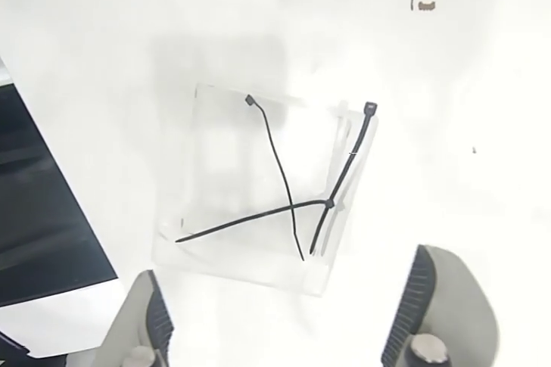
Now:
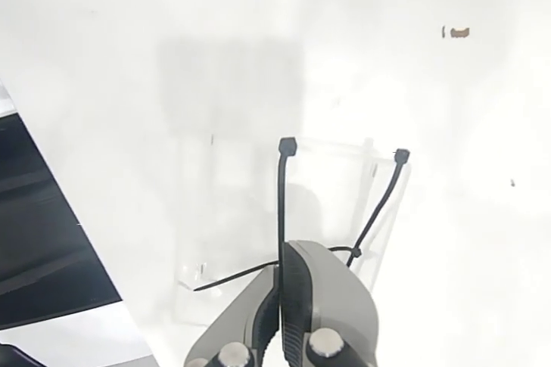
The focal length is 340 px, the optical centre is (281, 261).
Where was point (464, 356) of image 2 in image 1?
hidden
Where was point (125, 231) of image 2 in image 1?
[112, 192]
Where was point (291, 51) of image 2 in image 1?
[272, 18]
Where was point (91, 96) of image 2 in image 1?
[79, 55]
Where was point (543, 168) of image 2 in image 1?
[500, 136]
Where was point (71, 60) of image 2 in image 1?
[59, 18]
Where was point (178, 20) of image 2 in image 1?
out of view
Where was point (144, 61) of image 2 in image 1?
[131, 22]
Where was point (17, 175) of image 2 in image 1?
out of view
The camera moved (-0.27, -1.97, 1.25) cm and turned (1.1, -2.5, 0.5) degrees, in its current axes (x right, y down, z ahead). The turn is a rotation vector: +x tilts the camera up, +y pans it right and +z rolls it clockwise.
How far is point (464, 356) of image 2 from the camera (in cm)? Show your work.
Match in image 1: hidden, so can't triangulate
Estimated depth: about 21.6 cm
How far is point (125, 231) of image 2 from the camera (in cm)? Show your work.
Match in image 1: (112, 192)
Lens distortion: small
Corrected for the turn = (112, 192) rotated by (-1.1, 2.5, -0.5) degrees = (130, 201)
Parallax in y = 201 - 231 = -30 px
Pixels from centre = 201 - 261 = -60 px
Depth = (focal length * move down - pixels from centre * move ahead) / parallax = (340 * (-1.97) - (-60) * 1.25) / (-30) = (-669.8 - (-75)) / (-30) = -594.8 / (-30) = 19.8 cm
